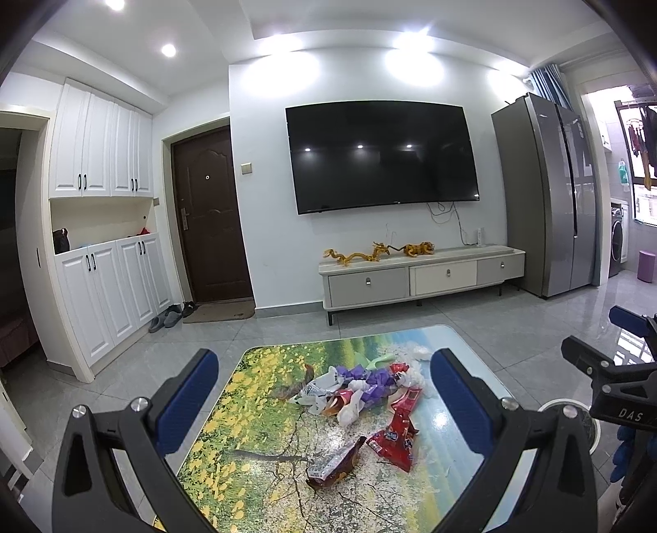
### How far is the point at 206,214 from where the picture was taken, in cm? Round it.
255

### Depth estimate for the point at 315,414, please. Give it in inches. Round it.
16

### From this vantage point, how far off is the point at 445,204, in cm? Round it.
192

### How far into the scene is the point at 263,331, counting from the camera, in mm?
1867

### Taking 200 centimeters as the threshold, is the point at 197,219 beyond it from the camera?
Yes.

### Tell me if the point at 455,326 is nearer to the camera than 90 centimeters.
No.

